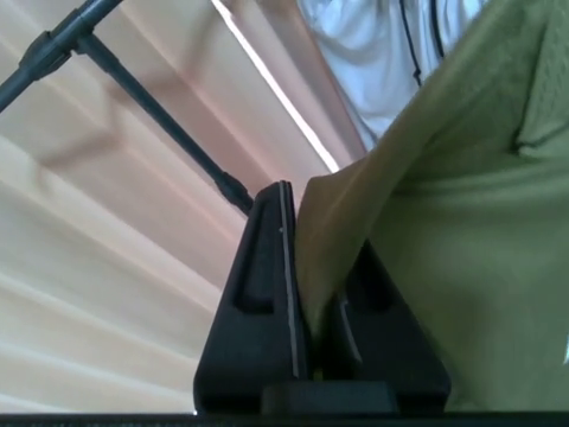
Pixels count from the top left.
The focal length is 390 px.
In camera coordinates, point x=130, y=91 has a depth of 18 inches.
Going straight from point x=228, y=71 to point x=45, y=244 covers 19 inches.
Point x=243, y=191 is at a depth of 24 inches.
The z-distance from the camera to point x=45, y=244 is 29 inches.
Of point x=69, y=376 and point x=228, y=71, the one in front from the camera's view is point x=228, y=71.
The real-world distance between point x=69, y=376 and point x=243, y=191 is approximately 31 inches.
The distance from the camera to point x=63, y=123 is 25 inches.
